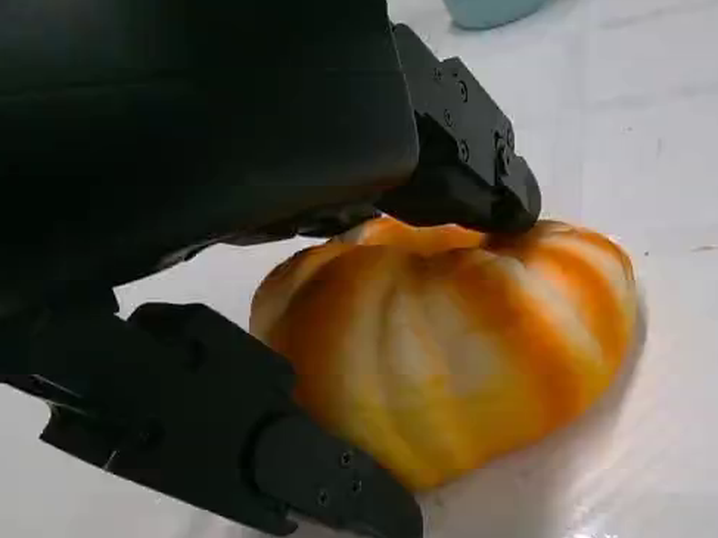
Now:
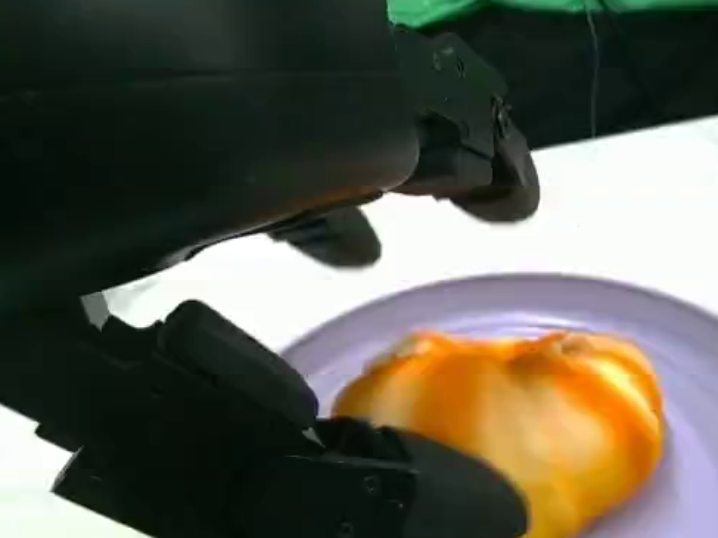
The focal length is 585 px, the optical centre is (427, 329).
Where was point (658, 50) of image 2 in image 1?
out of view
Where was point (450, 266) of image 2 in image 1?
out of view
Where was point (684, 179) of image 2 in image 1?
out of view
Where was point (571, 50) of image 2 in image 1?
out of view
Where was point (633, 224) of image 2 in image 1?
out of view
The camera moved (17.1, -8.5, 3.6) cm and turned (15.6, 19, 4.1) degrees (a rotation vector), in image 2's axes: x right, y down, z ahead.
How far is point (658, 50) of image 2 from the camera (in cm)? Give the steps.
Match in image 1: out of view, so can't triangulate
Depth by eye ≈ 66.6 cm
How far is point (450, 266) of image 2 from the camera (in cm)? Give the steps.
Match in image 1: out of view, so can't triangulate
Depth by eye ≈ 34.1 cm
